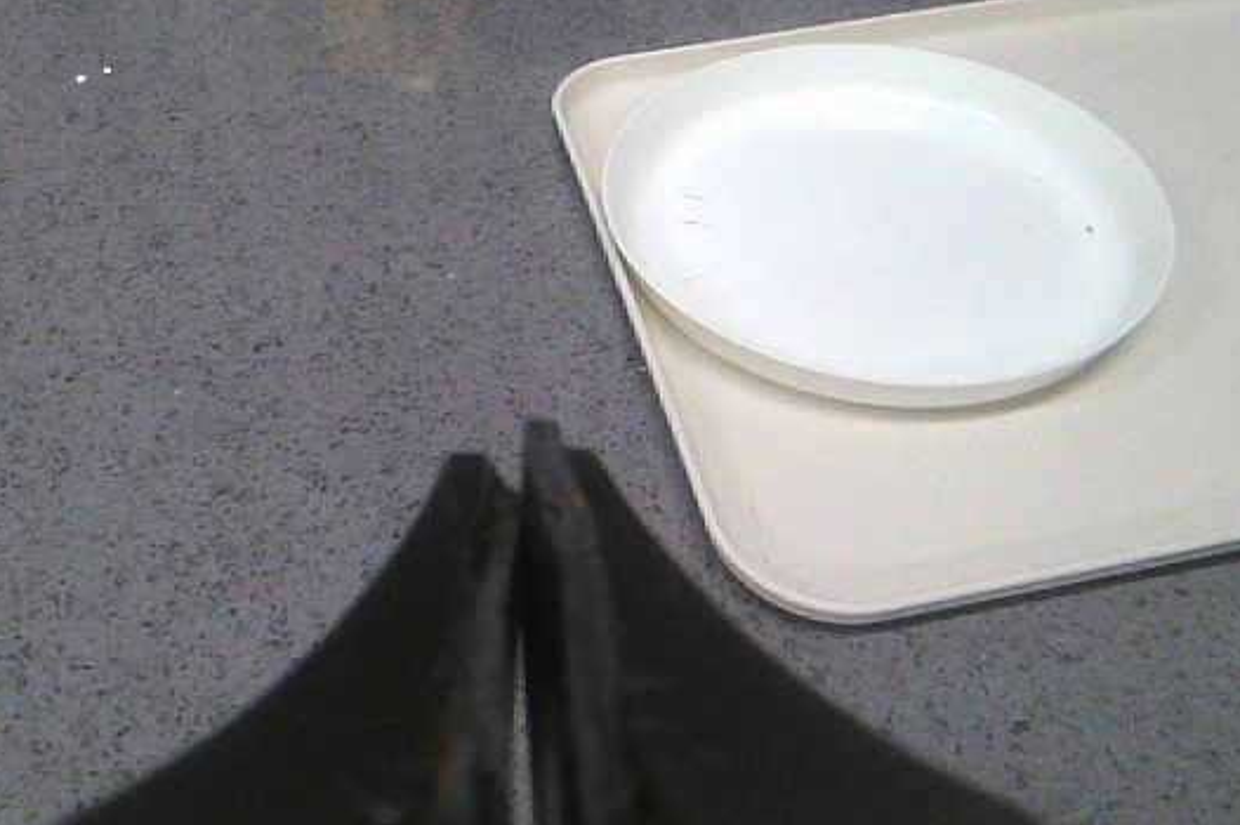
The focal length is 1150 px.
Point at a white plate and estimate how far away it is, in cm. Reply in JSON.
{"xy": [882, 225], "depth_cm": 40.5}
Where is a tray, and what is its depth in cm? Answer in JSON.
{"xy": [852, 512], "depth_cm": 31.8}
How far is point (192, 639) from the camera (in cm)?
30.0
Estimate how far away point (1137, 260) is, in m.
0.37
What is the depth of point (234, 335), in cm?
38.3
